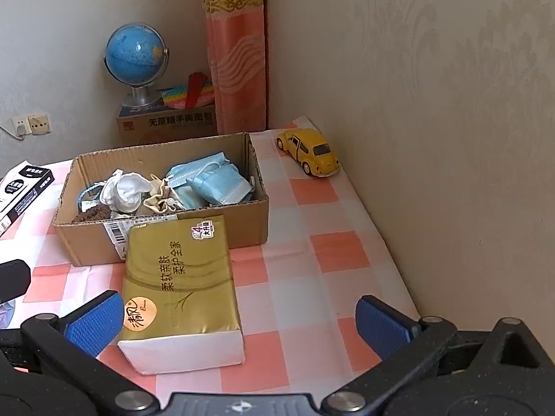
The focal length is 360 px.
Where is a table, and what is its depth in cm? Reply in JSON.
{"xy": [321, 259], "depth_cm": 37.5}
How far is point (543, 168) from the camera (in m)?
0.159
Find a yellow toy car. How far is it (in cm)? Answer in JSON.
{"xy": [309, 158], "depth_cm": 48.2}
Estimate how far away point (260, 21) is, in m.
0.828
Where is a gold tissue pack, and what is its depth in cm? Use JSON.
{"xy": [181, 288], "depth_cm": 28.2}
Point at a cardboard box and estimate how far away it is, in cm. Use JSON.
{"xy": [161, 191], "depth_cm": 35.0}
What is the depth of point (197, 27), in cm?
116.6
